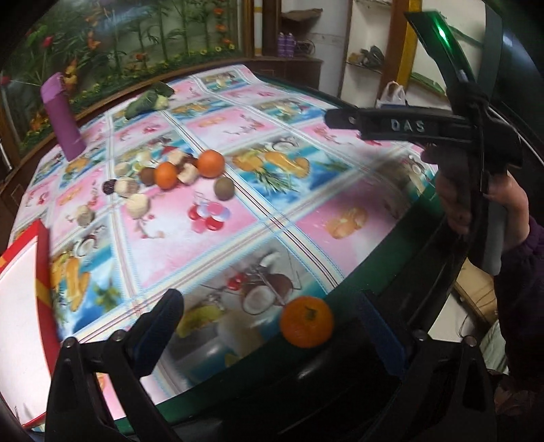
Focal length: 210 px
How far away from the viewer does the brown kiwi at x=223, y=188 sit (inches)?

Approx. 7.9 inches

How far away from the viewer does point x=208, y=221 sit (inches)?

Approx. 7.7 inches

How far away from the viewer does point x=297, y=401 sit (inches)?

Approx. 4.0 inches

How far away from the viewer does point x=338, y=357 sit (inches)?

Approx. 4.7 inches

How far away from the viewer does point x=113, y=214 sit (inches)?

Approx. 7.9 inches

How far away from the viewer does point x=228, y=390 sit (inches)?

Approx. 4.2 inches

